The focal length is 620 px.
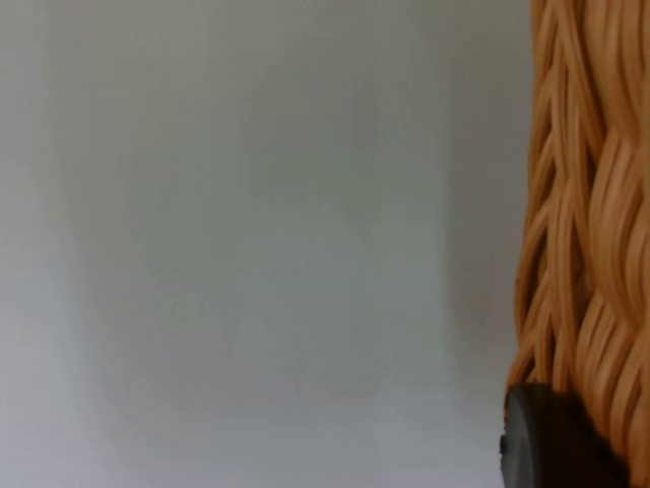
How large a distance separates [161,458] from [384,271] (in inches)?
4.32

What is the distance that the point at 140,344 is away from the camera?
0.221 meters

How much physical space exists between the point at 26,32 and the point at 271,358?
137 mm

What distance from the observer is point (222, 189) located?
0.219 meters

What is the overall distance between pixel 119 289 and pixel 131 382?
3.5 cm

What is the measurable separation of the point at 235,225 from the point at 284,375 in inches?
2.49

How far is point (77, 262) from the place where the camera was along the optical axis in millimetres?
208

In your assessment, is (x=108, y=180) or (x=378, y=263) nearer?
(x=108, y=180)

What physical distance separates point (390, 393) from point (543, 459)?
0.150 meters

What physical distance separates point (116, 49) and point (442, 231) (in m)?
0.138

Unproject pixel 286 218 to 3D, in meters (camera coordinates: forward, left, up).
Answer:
(0.230, 0.016, 0.014)

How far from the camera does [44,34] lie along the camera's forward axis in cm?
19.1

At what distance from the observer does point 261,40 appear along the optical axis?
213 millimetres

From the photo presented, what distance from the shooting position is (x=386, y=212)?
243 millimetres

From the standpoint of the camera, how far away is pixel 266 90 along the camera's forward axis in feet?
0.712

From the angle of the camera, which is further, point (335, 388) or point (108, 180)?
point (335, 388)

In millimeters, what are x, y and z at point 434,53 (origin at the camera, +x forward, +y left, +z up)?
(235, -39, 76)

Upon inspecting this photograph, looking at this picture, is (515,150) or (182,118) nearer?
(182,118)

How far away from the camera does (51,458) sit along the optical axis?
0.718 ft

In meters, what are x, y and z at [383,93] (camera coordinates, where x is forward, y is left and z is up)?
(0.232, -0.020, 0.060)

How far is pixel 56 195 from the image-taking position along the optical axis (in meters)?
0.202
